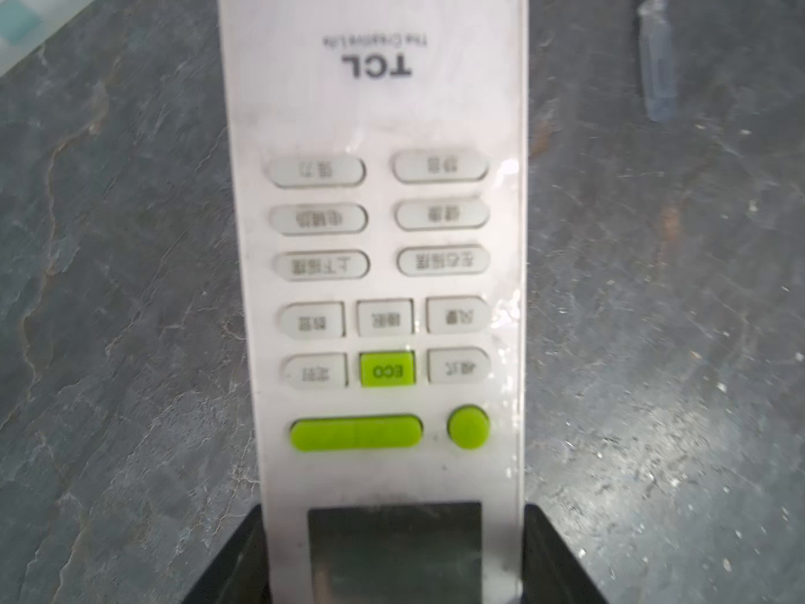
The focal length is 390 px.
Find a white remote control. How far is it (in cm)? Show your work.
Location: (375, 67)
Opposite edges: (246, 320), (523, 320)
Size in the image = 523 − 246 = 277 px
Real size ≈ 5.4 cm
Distance = focal length × real size ÷ size in the image = 390 × 5.4 ÷ 277 = 7.6 cm
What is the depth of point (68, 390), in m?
0.259
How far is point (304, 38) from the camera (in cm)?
7.0
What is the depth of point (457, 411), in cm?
7.8
